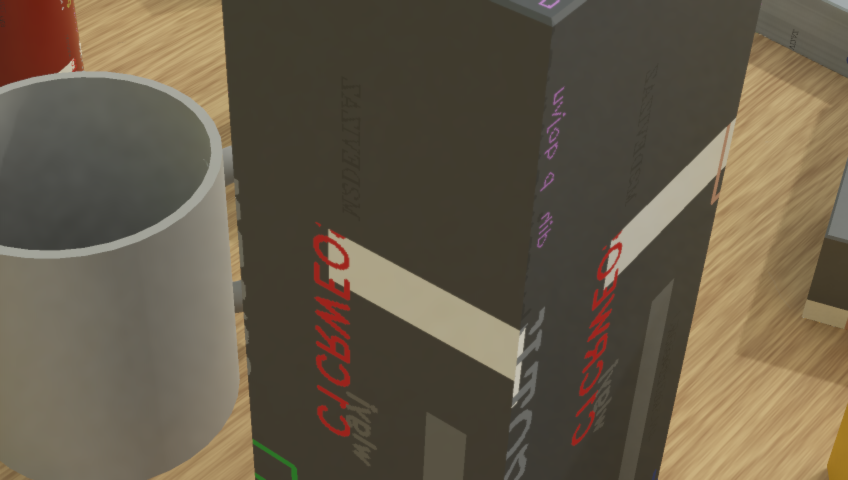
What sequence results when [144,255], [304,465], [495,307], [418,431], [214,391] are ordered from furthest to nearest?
1. [214,391]
2. [144,255]
3. [304,465]
4. [418,431]
5. [495,307]

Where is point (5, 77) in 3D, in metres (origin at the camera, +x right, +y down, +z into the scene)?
(-0.148, -0.057, 0.509)

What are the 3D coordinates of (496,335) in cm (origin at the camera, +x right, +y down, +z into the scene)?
(1.3, 1.7, 25.1)

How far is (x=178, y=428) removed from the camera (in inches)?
16.21

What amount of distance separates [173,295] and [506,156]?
175mm

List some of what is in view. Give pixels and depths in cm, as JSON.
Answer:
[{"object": "mug", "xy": [123, 310], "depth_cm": 37.2}]

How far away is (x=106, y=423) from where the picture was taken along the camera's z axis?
1.301ft

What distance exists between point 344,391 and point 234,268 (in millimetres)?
202

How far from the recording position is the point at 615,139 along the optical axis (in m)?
0.245

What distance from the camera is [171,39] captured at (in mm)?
588

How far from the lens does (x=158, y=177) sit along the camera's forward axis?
43.3 cm

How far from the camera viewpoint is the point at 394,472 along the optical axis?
0.296m

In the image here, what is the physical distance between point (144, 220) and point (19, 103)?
5.7cm

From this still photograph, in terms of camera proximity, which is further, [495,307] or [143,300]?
[143,300]

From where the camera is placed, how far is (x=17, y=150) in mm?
420

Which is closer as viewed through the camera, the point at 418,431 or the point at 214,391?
the point at 418,431

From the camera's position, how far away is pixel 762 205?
520 mm

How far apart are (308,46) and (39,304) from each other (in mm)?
154
